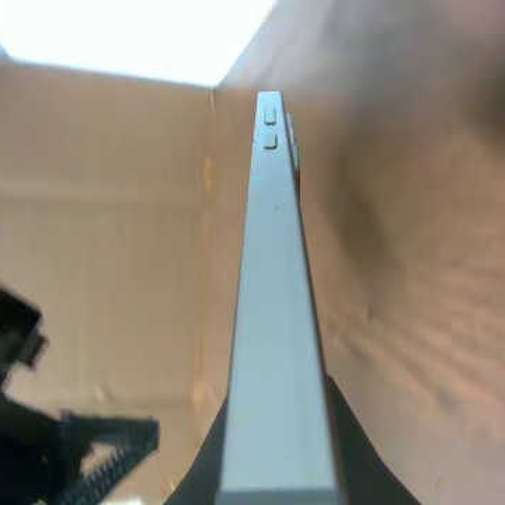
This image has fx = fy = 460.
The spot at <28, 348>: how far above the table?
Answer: About 210 mm
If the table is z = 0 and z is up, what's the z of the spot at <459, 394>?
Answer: About 0 mm
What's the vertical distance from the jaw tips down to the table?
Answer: About 126 mm
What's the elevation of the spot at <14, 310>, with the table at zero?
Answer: About 219 mm
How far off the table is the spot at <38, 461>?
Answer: About 197 mm
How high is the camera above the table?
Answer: About 156 mm
